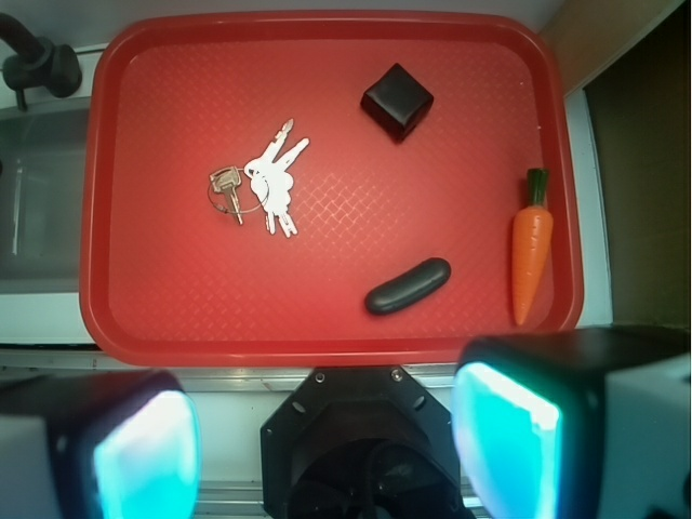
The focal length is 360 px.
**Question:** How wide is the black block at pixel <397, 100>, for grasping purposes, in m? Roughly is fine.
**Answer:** Approx. 0.05 m

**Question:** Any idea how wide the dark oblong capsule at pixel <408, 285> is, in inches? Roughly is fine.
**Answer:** Approx. 1 in

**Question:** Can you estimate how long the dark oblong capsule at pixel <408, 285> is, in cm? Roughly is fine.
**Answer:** Approx. 8 cm

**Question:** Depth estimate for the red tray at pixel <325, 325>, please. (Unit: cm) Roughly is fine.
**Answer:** Approx. 30 cm

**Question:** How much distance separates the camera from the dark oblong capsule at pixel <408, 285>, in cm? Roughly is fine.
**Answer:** Approx. 29 cm

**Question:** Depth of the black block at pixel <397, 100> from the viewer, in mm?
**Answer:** Approx. 294 mm

